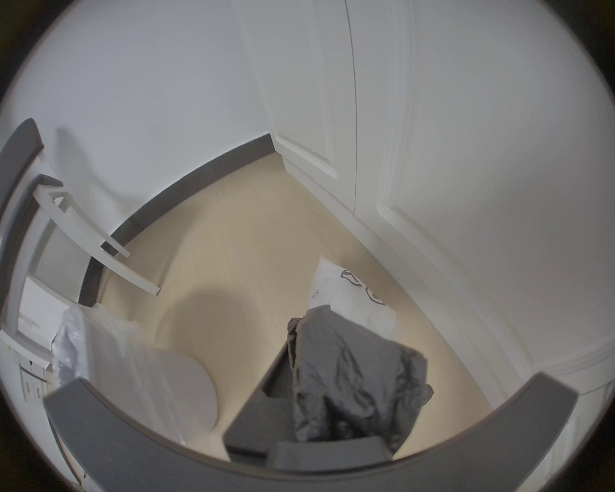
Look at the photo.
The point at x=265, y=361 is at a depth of 26 centimeters.
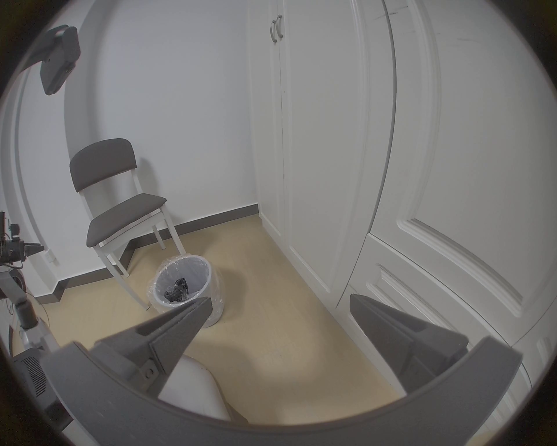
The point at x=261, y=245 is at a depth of 97 centimeters.
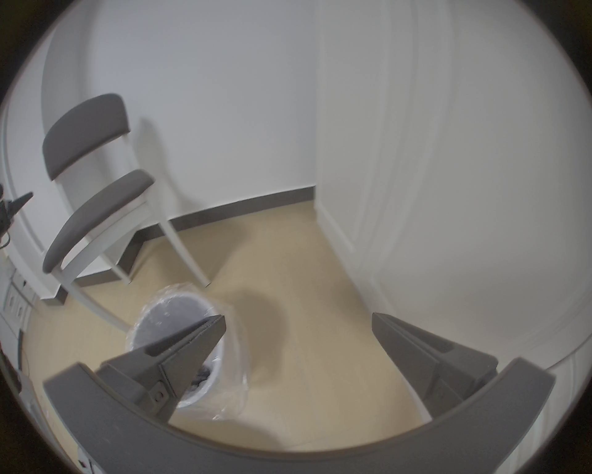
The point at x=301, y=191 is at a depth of 92 centimeters.
